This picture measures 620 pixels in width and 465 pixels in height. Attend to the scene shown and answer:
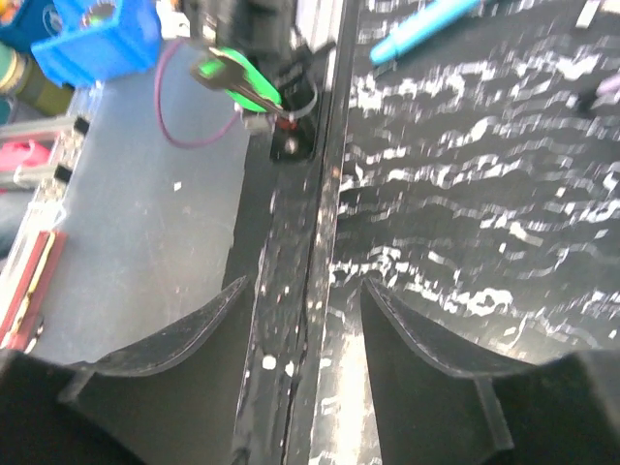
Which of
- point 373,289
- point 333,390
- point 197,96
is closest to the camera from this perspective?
point 373,289

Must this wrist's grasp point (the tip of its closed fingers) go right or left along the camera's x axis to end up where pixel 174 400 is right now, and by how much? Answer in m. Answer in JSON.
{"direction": "left", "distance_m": 0.022}

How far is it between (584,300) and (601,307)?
1.4cm

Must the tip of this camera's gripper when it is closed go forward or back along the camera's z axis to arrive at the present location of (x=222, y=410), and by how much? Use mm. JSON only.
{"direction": "back", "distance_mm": 51}

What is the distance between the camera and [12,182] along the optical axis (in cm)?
74.3

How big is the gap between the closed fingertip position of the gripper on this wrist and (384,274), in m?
0.318

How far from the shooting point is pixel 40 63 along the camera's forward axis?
2.437 feet

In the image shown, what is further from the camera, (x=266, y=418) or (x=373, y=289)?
(x=266, y=418)

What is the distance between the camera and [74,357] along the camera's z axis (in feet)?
1.839

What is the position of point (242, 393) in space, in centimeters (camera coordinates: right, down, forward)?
(-8.2, 18.9, 45.5)

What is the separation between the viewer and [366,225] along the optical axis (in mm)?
484

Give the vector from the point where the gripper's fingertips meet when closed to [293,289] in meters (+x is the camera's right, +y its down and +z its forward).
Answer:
(-0.021, 0.048, 0.340)

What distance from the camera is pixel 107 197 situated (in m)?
0.663

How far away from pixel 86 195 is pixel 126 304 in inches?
9.87

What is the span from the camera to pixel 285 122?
1.858 ft

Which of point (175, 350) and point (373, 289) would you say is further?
point (373, 289)

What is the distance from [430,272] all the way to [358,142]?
0.686 ft

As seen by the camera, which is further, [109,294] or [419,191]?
[109,294]

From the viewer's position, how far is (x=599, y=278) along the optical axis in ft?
1.247

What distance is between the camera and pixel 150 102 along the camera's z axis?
0.718 metres

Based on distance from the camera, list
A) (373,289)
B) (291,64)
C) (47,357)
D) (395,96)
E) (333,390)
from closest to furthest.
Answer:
1. (373,289)
2. (333,390)
3. (291,64)
4. (395,96)
5. (47,357)

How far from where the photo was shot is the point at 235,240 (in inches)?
21.28

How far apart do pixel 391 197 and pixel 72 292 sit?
52.4 centimetres

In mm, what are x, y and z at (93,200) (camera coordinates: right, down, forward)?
(-387, -65, 673)

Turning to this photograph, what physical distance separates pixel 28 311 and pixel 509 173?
0.718m

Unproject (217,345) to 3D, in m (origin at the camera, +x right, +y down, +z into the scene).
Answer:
(-0.022, 0.026, 0.091)

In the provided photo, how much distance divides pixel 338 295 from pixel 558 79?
385 mm
